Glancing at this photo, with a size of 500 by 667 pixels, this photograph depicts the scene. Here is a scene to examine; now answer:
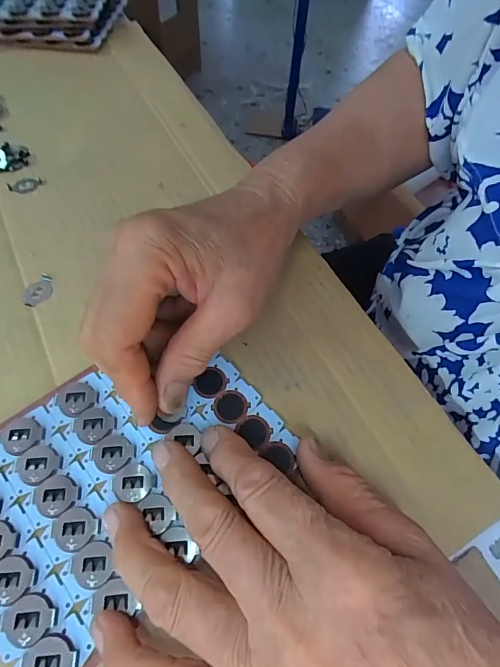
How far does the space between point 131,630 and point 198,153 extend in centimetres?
30.4

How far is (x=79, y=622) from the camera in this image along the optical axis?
0.575ft

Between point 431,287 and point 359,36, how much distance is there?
2.616m

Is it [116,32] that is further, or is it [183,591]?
[116,32]

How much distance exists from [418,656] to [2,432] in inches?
7.83

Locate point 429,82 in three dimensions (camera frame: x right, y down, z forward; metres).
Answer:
(0.127, -0.178, 0.282)

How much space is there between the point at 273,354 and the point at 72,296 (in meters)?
0.129

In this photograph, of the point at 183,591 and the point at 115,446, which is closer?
the point at 183,591

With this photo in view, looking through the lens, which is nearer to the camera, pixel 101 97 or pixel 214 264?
pixel 214 264

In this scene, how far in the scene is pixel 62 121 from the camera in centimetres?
33.4

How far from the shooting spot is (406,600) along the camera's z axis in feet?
0.428

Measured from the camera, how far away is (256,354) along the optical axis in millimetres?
237

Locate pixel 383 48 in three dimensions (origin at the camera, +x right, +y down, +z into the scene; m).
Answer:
(0.749, -1.603, 2.227)

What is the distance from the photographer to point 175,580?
6.03 inches

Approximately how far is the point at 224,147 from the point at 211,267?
193 mm

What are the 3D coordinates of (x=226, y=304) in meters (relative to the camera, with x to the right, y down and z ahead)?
(-0.011, -0.014, 0.192)

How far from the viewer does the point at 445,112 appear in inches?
10.62

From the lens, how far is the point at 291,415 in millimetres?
222

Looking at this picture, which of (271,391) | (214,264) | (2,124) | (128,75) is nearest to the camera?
(214,264)

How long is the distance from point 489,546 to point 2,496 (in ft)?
0.753

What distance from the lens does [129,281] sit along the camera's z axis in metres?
0.168

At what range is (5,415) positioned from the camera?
217mm

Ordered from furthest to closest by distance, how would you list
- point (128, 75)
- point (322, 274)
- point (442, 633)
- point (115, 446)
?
point (128, 75)
point (322, 274)
point (115, 446)
point (442, 633)
